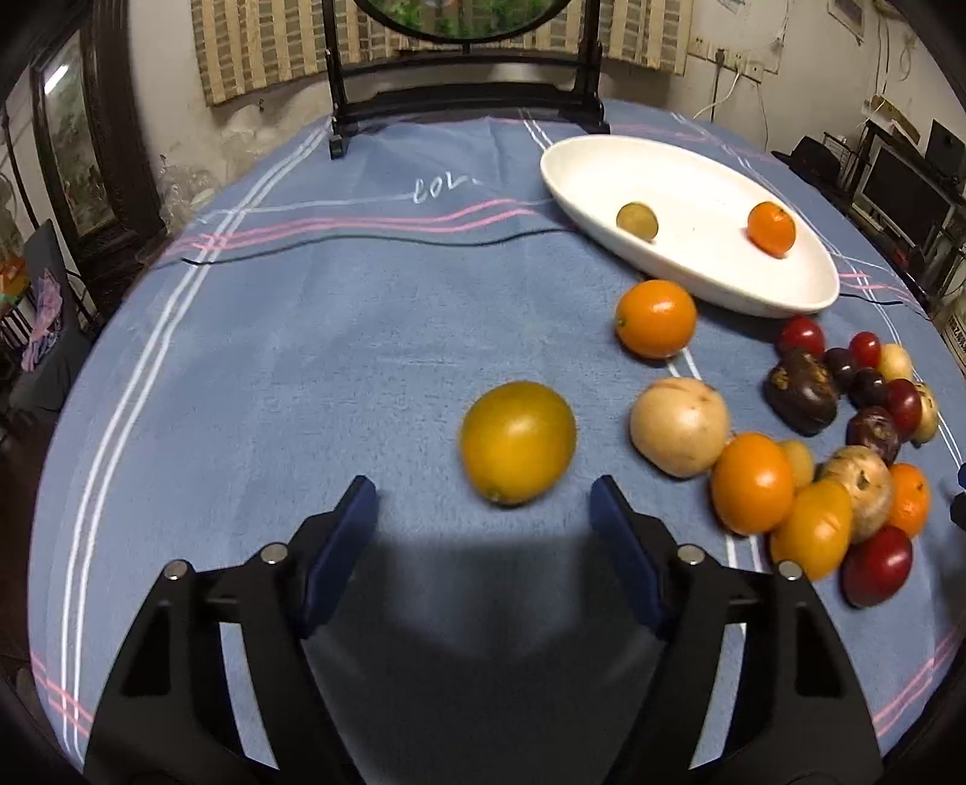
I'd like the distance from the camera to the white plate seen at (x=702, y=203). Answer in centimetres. about 26.8 centimetres
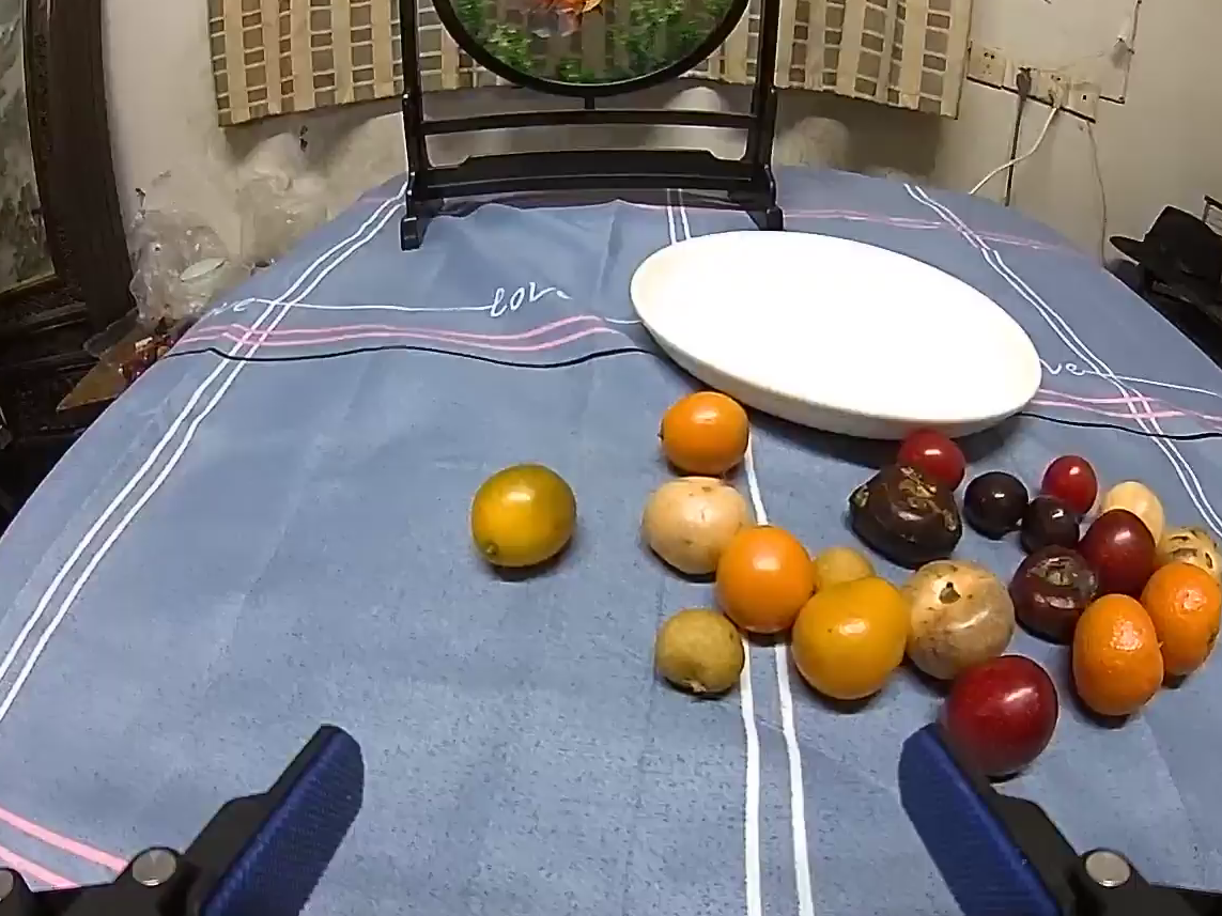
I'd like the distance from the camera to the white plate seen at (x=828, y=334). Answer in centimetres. about 39.1 centimetres
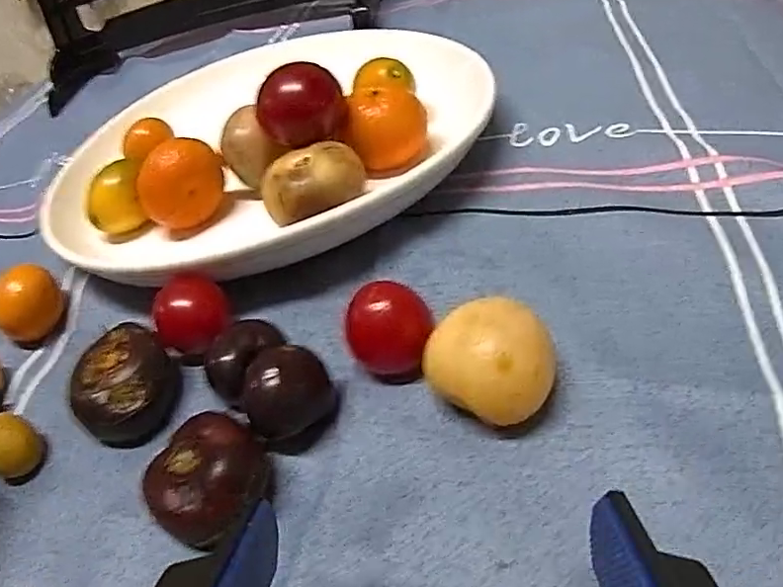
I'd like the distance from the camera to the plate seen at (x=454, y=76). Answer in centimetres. about 32.0 centimetres
